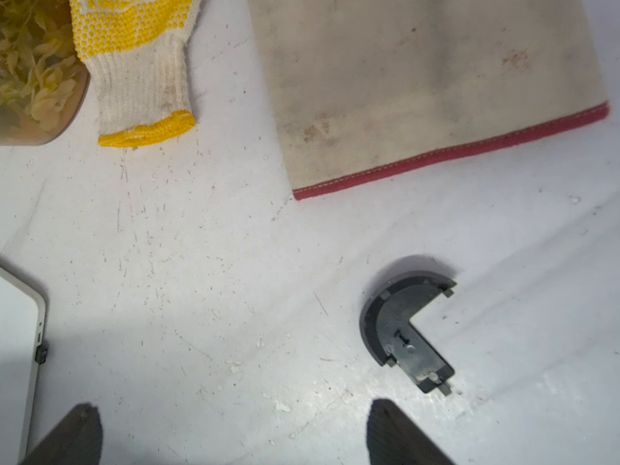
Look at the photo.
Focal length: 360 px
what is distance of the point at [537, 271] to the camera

Roughly 19.1 cm.

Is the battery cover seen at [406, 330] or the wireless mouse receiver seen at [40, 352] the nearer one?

That would be the battery cover.

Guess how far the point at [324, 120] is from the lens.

It's about 19.4 cm away.

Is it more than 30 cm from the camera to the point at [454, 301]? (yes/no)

no

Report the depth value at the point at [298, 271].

About 21.9 cm.

